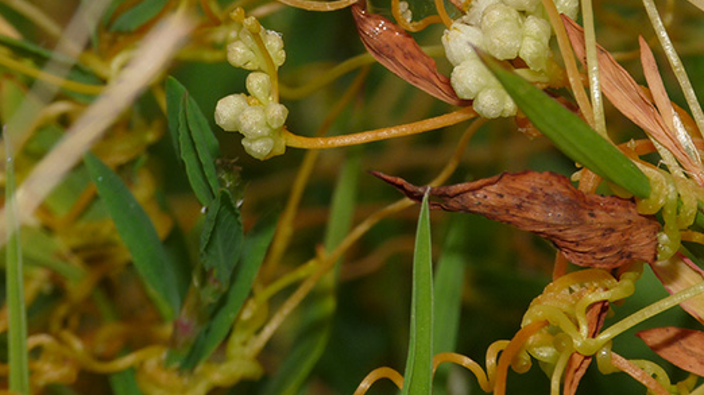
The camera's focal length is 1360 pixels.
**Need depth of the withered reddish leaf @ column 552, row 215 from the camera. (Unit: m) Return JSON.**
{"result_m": 0.084}

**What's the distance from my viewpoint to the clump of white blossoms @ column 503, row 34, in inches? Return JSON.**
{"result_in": 3.5}

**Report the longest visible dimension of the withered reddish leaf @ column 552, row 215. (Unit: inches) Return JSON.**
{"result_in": 0.7}

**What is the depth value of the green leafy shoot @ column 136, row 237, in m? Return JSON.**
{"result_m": 0.102}

